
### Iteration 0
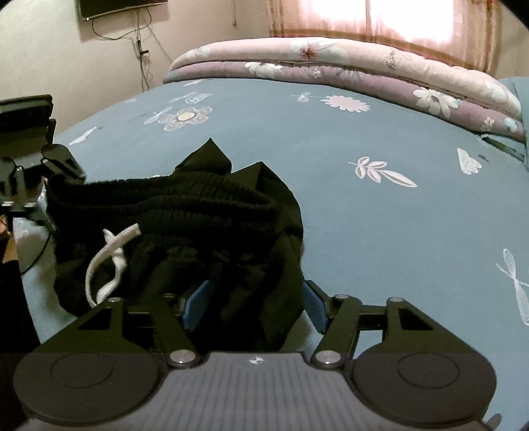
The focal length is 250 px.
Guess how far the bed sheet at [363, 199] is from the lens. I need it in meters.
Roughly 0.323 m.
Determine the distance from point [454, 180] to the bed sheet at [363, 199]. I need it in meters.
Just about 0.222 m.
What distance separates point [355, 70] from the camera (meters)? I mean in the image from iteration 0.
Roughly 0.706 m from the viewpoint.

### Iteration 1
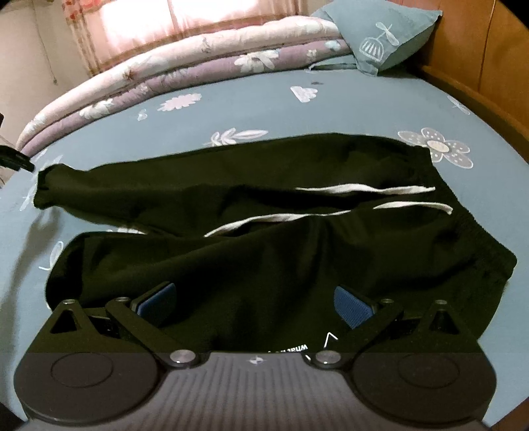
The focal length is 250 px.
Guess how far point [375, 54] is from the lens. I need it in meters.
0.612 m or so.

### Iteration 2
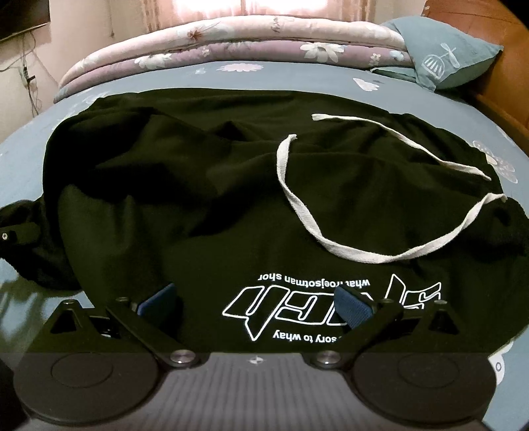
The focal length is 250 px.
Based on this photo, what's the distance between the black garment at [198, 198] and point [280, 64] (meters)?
Somewhere around 0.754 m.

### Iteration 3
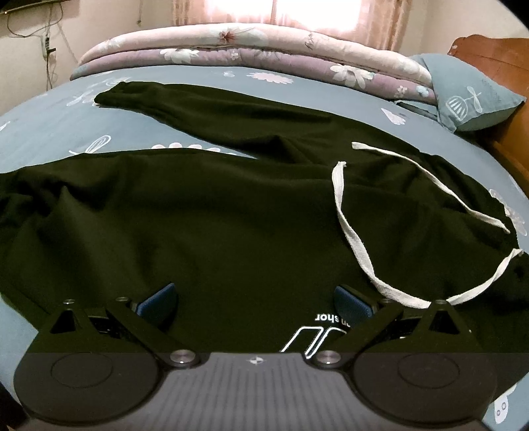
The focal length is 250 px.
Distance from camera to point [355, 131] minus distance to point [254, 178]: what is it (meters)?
Roughly 0.149 m.
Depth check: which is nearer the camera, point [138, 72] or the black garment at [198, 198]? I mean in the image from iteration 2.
Looks like the black garment at [198, 198].

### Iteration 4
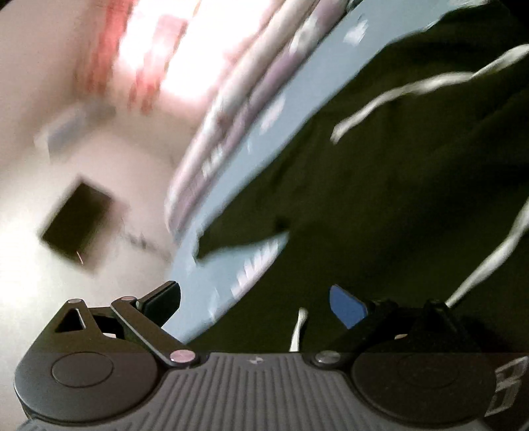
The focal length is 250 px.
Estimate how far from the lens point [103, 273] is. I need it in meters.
About 1.630 m.
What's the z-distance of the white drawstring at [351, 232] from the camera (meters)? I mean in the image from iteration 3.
0.179 m from the camera.
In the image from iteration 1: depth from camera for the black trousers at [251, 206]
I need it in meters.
Its depth is about 0.287 m.
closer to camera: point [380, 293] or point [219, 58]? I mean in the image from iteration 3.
Point [380, 293], it seems.
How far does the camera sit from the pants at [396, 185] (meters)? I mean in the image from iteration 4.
Its depth is about 0.169 m.
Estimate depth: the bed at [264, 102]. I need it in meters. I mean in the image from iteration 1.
0.559 m, roughly.
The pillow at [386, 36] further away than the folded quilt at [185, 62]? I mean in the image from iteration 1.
No
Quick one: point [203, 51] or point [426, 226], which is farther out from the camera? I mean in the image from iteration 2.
Point [203, 51] sits farther back.
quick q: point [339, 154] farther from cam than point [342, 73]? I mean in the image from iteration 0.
No
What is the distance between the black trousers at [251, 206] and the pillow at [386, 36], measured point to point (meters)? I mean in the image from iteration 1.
approx 0.811 m
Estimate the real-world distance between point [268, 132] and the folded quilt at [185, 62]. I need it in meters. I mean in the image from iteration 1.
Somewhere around 0.612 m.
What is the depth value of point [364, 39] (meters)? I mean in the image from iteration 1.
The depth is 0.616 m.
